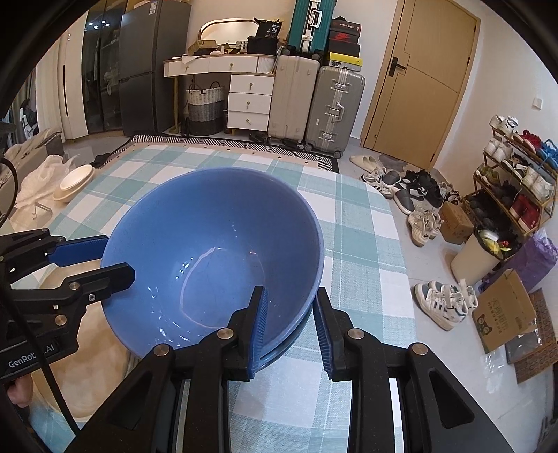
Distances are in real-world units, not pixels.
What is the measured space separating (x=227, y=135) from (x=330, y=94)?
3.698 ft

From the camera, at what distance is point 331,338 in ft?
0.26

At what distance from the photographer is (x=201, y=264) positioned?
22.4 cm

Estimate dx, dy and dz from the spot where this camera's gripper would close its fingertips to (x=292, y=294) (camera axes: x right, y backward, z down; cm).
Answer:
(0.2, -3.5, 0.5)

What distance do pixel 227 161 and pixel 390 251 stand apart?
1.443 feet

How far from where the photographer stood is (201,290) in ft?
0.69

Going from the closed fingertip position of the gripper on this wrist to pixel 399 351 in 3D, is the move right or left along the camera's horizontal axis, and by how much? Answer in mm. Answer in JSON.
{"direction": "right", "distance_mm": 43}

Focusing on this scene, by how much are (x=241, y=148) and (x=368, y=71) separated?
1.63 meters

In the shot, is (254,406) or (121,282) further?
(254,406)

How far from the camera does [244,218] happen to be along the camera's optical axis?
210 mm

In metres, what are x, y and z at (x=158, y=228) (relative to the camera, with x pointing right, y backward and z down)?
(-0.136, -0.195, -0.013)

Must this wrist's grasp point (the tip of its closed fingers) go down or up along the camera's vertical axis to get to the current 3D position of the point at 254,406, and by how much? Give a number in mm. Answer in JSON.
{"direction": "down", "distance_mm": 142}

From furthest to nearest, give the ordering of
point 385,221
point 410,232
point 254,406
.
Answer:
point 410,232, point 385,221, point 254,406

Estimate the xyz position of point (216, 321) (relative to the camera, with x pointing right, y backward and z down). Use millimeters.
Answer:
(-70, -191, 78)

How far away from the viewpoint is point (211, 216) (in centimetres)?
21.7

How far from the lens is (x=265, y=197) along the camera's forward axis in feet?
0.63

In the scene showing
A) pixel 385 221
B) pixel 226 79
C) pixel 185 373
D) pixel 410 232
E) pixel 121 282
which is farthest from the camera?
pixel 226 79

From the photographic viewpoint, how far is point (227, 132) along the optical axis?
6.651 ft

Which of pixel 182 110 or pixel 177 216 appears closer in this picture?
pixel 177 216

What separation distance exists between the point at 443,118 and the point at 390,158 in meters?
0.90

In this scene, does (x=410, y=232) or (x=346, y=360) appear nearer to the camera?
(x=346, y=360)

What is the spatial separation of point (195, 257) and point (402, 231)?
1404 mm

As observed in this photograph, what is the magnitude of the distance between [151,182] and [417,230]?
1.44 metres

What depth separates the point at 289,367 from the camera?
0.22 metres

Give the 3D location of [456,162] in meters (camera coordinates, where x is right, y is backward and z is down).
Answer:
(1.905, -1.755, -0.888)

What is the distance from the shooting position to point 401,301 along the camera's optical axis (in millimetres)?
299

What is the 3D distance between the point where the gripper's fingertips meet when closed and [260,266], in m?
0.09
